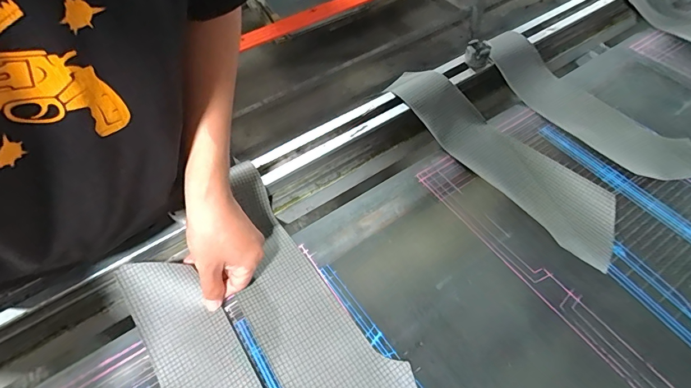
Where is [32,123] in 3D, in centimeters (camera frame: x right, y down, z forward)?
(-18.8, -4.3, 23.4)

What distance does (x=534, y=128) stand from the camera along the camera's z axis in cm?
60.8

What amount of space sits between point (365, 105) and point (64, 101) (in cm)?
42.4

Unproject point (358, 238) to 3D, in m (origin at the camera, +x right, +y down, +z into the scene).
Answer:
(0.016, 0.057, 0.508)

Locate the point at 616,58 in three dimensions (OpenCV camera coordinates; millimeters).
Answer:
(519, -261, 747)

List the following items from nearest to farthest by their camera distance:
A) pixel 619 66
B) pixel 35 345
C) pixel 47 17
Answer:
pixel 47 17 → pixel 35 345 → pixel 619 66

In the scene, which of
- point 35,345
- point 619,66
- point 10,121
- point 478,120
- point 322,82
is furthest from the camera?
point 322,82

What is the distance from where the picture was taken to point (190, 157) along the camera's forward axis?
0.382 meters

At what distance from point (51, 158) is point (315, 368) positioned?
1.012ft

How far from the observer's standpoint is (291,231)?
528 millimetres

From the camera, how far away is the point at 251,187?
514 millimetres

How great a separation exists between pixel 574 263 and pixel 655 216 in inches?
6.09

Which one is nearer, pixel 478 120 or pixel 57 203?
pixel 57 203

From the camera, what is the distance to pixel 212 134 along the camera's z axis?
0.381 metres

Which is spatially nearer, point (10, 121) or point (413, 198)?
point (10, 121)

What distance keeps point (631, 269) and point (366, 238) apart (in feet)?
1.050

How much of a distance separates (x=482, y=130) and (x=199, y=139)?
41.1cm

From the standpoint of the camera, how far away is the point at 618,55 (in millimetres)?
748

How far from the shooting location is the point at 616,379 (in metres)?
0.401

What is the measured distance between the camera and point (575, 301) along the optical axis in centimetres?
44.6

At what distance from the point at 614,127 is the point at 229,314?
2.057ft

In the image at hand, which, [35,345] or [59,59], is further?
[35,345]

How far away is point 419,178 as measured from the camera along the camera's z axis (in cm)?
56.1
